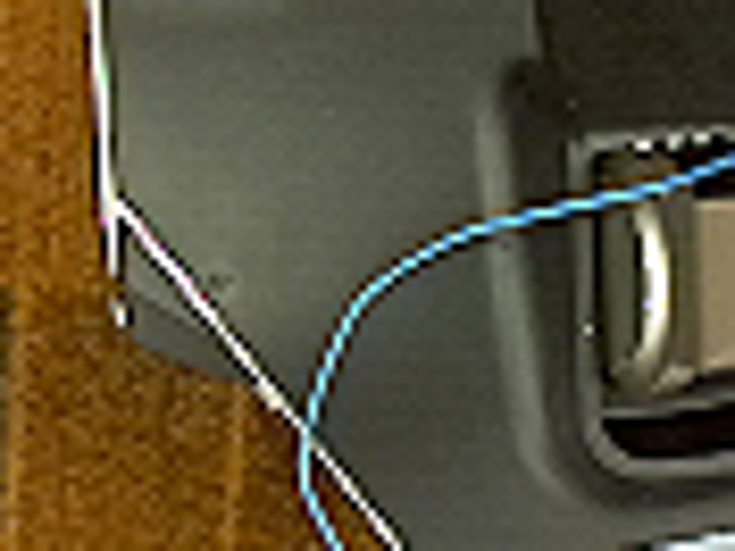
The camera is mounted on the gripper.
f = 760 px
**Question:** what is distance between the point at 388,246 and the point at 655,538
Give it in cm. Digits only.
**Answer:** 22.4

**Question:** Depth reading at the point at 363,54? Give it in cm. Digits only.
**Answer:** 40.3

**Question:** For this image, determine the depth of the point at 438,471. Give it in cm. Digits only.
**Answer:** 39.3

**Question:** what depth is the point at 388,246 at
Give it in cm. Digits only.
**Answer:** 39.6

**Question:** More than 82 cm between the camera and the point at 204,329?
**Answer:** nope

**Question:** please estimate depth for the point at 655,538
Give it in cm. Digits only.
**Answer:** 41.0

